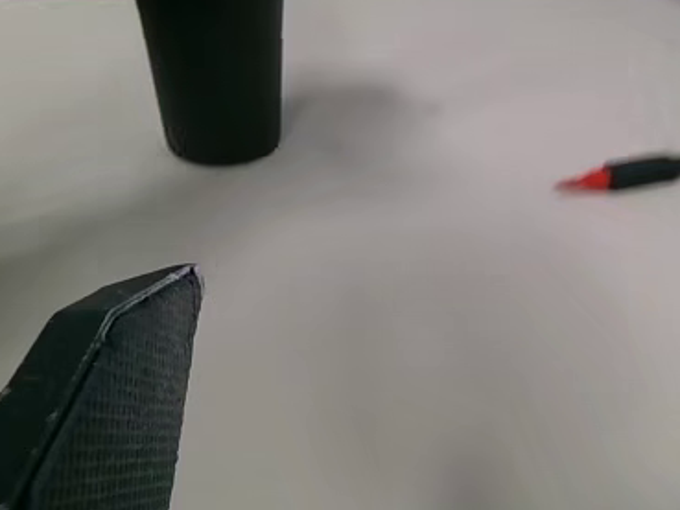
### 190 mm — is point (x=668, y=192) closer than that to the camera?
nope

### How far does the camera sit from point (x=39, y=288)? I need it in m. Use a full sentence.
In this image, the depth of point (x=39, y=288) is roughly 0.290 m.

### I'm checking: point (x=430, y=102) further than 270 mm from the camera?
yep

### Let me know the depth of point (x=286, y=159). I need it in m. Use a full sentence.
The distance between the lens and point (x=286, y=159) is 0.376 m.

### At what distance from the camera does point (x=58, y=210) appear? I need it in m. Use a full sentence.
The range from the camera to point (x=58, y=210) is 0.336 m.

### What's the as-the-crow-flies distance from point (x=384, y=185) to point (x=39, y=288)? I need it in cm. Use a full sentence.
Measured in 3D, the distance from point (x=384, y=185) to point (x=39, y=288) is 16.0 cm.

